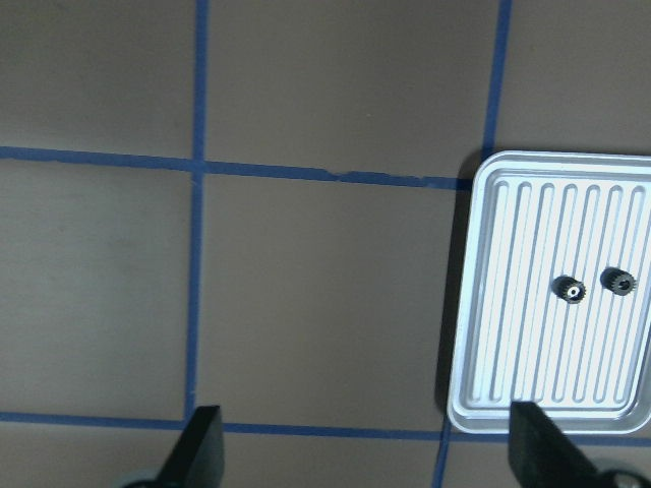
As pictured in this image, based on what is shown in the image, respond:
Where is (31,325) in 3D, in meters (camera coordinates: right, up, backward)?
(-0.262, -0.072, -0.417)

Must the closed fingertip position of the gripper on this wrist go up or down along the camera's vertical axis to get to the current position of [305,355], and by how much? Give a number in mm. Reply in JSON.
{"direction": "down", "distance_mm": 44}

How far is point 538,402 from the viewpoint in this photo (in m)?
0.449

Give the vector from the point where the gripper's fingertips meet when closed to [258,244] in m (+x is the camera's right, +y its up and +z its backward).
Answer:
(-0.071, 0.057, -0.248)

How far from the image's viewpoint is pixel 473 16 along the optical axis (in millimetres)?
375

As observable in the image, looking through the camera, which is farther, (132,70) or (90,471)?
(90,471)

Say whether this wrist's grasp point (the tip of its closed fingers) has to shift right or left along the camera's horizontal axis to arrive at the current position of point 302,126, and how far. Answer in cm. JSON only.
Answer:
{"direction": "left", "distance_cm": 3.2}

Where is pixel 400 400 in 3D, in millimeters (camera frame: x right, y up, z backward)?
(68, -147, -444)

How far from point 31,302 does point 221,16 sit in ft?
0.958

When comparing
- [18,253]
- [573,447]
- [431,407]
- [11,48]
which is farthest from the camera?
[431,407]

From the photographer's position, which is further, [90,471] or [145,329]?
[90,471]

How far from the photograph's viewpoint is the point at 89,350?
0.423 metres

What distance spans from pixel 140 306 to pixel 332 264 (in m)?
0.172

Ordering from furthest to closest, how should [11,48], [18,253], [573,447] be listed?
[18,253] > [11,48] > [573,447]

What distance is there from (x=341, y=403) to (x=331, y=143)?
23.8cm

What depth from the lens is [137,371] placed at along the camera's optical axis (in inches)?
16.90

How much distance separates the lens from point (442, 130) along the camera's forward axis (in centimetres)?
39.4

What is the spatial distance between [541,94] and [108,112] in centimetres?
35.4

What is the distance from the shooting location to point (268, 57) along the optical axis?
0.376 meters

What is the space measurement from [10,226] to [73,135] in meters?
0.096

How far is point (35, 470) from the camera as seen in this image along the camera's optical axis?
0.448 meters

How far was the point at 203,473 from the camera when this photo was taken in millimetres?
124

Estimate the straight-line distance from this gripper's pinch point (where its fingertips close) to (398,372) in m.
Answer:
0.290

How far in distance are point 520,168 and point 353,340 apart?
208 mm

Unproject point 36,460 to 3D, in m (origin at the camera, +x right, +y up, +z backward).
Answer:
(-0.277, -0.205, -0.446)

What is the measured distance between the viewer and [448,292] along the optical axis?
0.424 m

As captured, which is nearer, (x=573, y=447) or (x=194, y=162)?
(x=573, y=447)
